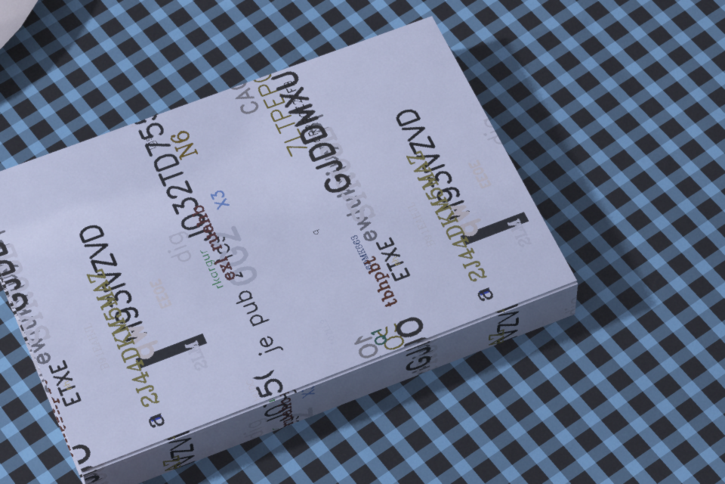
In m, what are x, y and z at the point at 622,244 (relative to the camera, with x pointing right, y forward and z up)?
(0.098, 0.942, -0.001)

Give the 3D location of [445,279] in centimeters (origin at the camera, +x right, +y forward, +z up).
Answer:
(3.0, 91.0, -1.4)

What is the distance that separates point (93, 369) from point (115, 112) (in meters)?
0.13

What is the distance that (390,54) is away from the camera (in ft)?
3.16

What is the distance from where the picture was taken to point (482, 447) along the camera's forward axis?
90.0 centimetres

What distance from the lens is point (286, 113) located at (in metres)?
0.95

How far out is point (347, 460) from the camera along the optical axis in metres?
0.90

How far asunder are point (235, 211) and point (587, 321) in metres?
0.14

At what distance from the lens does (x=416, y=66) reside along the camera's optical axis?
3.146 feet

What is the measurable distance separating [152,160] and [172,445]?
0.12m

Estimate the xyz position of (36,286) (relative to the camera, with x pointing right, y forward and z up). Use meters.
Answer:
(-0.118, 0.912, -0.016)

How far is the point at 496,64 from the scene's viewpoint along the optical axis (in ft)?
3.24

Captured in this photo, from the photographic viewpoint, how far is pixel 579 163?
37.86 inches

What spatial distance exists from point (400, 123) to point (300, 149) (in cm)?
3.9

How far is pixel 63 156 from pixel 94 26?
80mm

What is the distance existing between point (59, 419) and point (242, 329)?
0.245 feet

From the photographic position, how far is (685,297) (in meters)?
0.93

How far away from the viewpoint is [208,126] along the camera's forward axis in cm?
94.7
